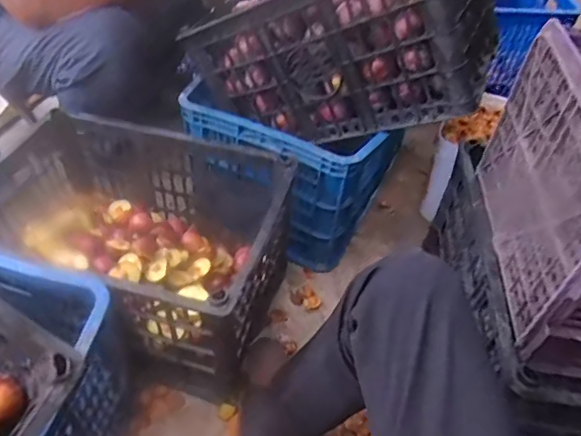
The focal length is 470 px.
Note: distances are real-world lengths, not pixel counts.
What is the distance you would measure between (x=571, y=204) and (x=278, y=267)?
555 mm

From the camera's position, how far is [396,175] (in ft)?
3.919

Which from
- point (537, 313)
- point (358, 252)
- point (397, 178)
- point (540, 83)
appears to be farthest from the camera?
point (397, 178)

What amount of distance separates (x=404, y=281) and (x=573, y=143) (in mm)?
251

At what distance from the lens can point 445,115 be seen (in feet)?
2.637

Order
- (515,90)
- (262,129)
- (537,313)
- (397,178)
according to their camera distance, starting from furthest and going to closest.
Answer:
(397,178)
(262,129)
(515,90)
(537,313)

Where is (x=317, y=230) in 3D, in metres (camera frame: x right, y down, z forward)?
(0.051, 0.025, 0.932)

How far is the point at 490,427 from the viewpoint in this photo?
1.306ft

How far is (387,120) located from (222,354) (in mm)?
478

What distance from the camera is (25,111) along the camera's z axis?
1142 mm

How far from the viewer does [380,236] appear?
1.092 metres

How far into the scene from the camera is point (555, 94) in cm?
58.7

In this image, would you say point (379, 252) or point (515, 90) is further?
point (379, 252)

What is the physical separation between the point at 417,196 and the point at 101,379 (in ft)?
2.673

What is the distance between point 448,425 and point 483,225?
16.50 inches

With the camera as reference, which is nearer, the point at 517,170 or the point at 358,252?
the point at 517,170

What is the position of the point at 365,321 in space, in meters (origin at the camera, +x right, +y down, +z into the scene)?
(0.072, 0.100, 0.466)

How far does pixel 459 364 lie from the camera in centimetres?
43.6

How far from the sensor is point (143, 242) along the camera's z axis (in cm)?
88.4

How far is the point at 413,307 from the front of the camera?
45.8 cm

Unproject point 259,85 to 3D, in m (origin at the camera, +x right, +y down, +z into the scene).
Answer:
(-0.059, -0.248, 0.891)

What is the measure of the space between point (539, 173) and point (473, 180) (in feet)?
0.690

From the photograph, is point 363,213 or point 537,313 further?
point 363,213
